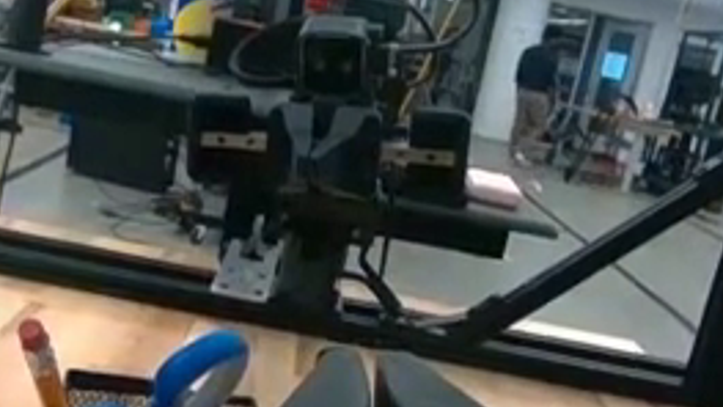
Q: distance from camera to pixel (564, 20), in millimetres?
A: 4488 mm or so.
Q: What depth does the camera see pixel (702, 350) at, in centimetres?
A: Depth: 77 cm.
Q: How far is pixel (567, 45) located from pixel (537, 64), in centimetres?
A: They're about 17 cm apart.
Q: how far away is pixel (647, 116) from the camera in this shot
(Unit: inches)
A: Close to 177 in.
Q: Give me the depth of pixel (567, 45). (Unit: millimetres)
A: I'd say 4500 mm.
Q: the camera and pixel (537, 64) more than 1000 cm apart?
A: no
